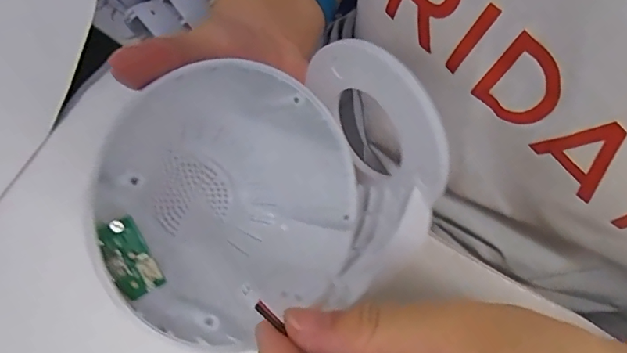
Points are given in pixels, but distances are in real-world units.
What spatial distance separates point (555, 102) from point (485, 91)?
0.04m

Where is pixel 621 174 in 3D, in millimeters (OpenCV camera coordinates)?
(136, 0, 206)

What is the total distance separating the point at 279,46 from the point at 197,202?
0.09 m

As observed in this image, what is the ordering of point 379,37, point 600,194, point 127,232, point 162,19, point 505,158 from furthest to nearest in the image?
point 162,19 → point 379,37 → point 505,158 → point 600,194 → point 127,232

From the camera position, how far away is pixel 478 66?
23.4 cm

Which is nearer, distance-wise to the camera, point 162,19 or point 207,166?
point 207,166

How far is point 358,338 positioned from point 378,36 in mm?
189

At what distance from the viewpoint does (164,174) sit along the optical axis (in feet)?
0.77

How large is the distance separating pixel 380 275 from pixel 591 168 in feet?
0.36

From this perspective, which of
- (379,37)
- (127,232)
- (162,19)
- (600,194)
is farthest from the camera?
(162,19)

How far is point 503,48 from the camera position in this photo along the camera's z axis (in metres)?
0.22

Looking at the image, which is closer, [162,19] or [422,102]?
[422,102]

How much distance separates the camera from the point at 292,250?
0.23m

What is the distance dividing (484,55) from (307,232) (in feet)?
0.40

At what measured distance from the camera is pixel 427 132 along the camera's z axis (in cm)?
19.5

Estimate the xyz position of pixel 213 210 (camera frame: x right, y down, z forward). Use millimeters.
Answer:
(-48, 16, 244)

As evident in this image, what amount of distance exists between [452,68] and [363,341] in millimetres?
154

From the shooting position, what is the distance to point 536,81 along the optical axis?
0.22 meters

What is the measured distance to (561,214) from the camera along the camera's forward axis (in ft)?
0.83

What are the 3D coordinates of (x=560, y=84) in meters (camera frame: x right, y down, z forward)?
(0.111, -0.041, 0.209)

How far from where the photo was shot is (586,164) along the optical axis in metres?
0.22

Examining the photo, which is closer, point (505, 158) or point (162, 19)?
point (505, 158)

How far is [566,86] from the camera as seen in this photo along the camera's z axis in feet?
0.68
